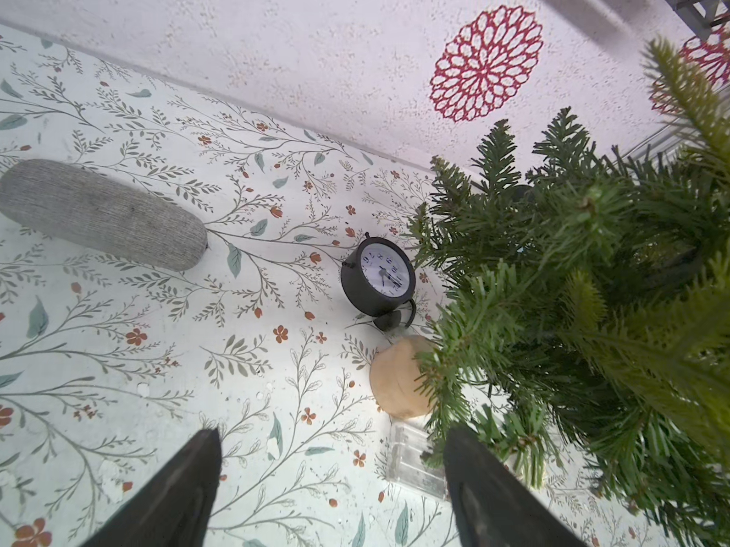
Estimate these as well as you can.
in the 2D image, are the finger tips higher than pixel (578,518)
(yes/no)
yes

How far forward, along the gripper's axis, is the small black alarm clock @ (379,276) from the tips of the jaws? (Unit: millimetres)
253

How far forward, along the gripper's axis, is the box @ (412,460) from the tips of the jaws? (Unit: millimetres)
135

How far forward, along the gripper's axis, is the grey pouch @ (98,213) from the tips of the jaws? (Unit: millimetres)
190

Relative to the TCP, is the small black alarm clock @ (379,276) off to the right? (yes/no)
yes

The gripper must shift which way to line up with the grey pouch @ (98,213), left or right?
left

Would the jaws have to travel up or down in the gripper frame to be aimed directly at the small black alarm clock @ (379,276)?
down

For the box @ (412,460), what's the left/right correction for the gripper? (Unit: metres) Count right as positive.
0.074

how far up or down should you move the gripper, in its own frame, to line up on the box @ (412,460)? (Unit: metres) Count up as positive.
-0.217

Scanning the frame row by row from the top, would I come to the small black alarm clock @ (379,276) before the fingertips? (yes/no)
yes

